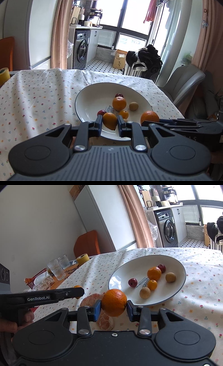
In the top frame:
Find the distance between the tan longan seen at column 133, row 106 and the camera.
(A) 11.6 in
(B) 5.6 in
A
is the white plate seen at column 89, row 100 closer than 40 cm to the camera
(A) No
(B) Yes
B
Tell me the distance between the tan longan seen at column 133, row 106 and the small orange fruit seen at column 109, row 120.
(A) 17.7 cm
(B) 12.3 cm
A
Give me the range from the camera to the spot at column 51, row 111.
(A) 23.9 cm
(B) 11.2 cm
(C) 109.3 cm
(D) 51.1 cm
A
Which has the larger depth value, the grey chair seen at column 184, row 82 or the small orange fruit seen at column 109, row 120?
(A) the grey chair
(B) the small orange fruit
A
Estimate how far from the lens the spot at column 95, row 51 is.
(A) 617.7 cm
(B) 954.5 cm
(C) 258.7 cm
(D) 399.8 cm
C
